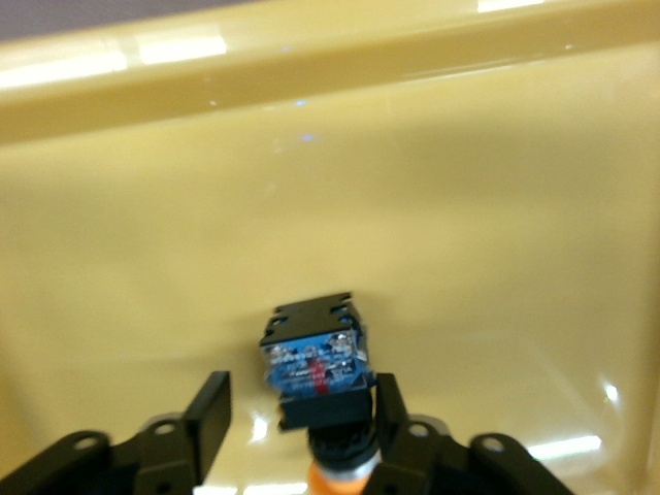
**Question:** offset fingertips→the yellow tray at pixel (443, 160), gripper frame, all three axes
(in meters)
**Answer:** Right by 0.052 meters, up by 0.094 meters and back by 0.004 meters

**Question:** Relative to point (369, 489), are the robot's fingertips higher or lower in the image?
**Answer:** Higher

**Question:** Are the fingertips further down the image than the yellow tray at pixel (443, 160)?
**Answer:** Yes

